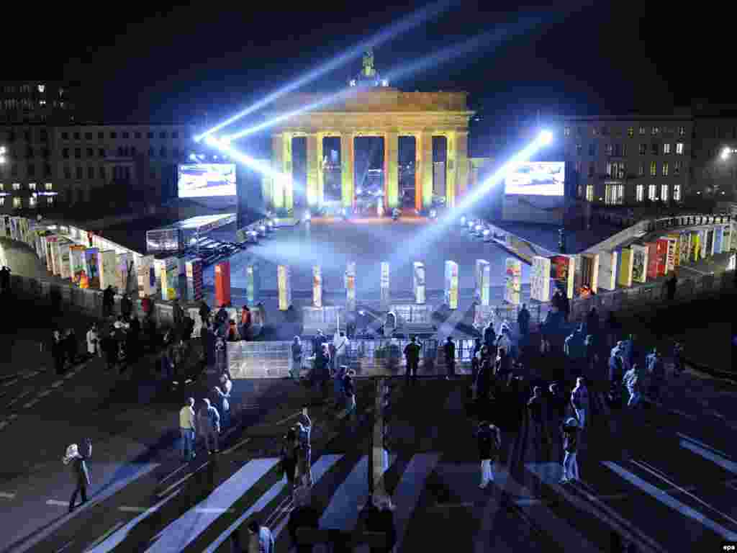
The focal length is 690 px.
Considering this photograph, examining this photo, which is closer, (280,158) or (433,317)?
(433,317)

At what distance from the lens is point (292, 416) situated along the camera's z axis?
60.0ft

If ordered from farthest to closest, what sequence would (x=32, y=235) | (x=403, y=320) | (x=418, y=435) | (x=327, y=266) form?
(x=32, y=235) > (x=327, y=266) > (x=403, y=320) > (x=418, y=435)

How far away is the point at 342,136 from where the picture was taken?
223 feet

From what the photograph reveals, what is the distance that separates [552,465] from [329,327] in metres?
12.2

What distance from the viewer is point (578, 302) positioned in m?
27.3

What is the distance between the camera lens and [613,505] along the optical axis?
13.3m

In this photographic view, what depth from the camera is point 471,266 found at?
38188 millimetres

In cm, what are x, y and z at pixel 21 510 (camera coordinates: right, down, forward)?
(-672, 453, 1344)

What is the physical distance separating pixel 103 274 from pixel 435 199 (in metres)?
44.8

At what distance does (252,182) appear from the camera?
261 ft

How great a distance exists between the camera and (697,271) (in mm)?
37906

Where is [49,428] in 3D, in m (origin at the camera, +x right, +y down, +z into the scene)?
(-8.11, 3.85, 17.64)

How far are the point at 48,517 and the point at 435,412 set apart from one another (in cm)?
945

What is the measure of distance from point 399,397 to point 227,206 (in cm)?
4110

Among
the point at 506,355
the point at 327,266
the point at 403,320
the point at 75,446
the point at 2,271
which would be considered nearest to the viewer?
the point at 75,446

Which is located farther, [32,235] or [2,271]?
[32,235]

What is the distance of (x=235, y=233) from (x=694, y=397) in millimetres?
35797

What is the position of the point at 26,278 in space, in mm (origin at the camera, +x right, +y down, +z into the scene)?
(-15865, 84, 32250)

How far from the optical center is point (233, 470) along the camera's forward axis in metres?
15.1

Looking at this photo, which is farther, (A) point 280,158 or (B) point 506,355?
(A) point 280,158

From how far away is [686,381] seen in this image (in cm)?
2064

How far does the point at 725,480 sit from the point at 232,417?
11.7m
